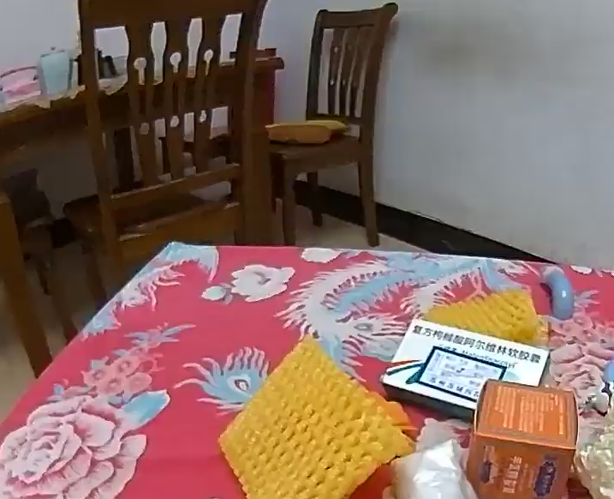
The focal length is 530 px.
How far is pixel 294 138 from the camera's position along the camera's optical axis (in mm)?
1819

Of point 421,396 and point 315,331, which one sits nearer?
point 421,396

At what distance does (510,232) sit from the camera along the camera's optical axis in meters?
1.663

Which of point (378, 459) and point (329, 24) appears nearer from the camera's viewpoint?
point (378, 459)

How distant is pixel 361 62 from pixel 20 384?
5.078 ft

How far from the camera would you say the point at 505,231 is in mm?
1675

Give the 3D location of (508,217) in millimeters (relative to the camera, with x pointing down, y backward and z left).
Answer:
(-122, -1659, -653)

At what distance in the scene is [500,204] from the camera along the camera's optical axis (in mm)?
1667

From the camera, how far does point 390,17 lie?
68.78 inches

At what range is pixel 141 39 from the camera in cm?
95.7

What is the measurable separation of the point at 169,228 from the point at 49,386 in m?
0.829

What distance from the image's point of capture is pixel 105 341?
1.316 ft

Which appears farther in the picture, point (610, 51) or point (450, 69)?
point (450, 69)

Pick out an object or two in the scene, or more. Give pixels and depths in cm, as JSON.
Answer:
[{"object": "white medicine box", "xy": [469, 363], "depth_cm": 28.9}, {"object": "orange box", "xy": [525, 442], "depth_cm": 20.5}]

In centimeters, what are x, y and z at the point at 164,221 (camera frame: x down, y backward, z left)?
(-7.1, -115.6, 31.7)

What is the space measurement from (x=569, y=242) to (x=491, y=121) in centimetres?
46.8

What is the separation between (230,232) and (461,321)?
965mm

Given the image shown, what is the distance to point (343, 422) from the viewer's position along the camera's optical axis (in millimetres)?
230
